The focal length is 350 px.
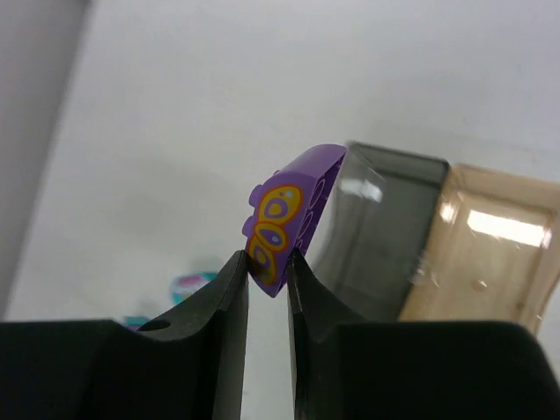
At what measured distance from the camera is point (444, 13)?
0.321 metres

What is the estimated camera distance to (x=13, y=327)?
34mm

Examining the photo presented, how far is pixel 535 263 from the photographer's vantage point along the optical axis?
0.858 ft

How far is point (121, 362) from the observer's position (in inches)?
1.33

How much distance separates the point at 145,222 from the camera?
49.3cm

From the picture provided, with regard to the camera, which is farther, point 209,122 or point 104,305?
point 104,305

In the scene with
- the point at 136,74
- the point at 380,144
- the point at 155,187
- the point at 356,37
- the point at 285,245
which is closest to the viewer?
the point at 285,245

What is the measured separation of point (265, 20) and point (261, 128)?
13.9 centimetres

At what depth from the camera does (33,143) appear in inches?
26.80

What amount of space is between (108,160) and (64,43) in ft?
1.027

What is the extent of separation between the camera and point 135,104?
54.2 cm

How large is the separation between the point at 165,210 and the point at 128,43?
1.013ft

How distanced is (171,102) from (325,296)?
475mm

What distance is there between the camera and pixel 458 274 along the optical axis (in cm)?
28.7

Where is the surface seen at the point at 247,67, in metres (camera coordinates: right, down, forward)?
(-0.040, -0.178, 0.434)

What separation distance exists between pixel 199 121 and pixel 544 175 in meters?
0.381

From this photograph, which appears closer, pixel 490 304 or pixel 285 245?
pixel 285 245

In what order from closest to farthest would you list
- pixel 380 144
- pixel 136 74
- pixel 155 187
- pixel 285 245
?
pixel 285 245
pixel 380 144
pixel 155 187
pixel 136 74

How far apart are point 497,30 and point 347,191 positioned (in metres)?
0.189

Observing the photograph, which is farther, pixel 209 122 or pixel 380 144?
pixel 209 122

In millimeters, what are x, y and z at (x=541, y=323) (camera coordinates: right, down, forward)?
(196, 85, 256)

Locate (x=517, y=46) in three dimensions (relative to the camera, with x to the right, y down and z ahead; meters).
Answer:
(0.198, -0.137, 0.287)

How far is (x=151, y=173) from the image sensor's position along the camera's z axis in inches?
19.68
